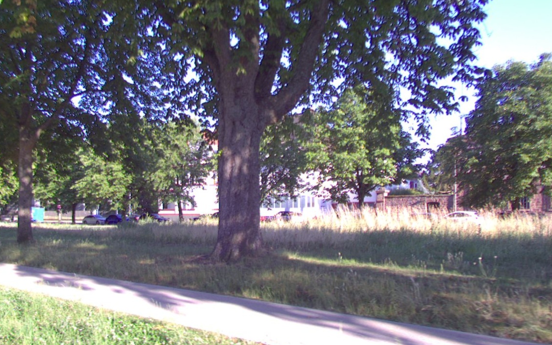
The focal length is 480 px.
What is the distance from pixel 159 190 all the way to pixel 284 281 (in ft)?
126

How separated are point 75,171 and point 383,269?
1474cm

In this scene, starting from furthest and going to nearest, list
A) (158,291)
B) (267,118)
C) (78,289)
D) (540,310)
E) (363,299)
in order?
(267,118)
(78,289)
(158,291)
(363,299)
(540,310)

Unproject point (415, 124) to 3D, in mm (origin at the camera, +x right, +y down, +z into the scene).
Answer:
(3724, -1230, 13527)

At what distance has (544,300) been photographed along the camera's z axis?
22.9 feet

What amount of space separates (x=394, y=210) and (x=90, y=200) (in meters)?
31.9

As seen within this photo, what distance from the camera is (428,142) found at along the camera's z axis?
13335 millimetres

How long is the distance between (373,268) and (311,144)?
7.62 m

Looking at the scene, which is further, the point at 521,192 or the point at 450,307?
the point at 521,192

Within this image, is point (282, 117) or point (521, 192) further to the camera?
point (521, 192)

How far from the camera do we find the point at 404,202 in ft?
164

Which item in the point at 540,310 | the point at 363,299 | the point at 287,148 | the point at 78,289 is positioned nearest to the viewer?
the point at 540,310

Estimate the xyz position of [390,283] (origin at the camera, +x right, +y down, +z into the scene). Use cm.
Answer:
(204, 193, 871)

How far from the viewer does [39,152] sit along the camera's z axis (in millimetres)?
18189

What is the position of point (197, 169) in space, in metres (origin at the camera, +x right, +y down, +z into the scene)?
(-8.05, -0.30, 49.36)

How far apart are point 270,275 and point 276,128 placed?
11.5 ft

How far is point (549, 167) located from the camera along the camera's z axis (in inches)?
1029

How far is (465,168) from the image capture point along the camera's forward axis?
102 ft

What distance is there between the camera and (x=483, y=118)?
31043 mm

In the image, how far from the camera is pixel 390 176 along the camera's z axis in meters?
32.7

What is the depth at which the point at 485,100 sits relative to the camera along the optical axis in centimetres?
1041

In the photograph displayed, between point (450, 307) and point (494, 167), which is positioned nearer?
point (450, 307)

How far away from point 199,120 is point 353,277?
6234 mm
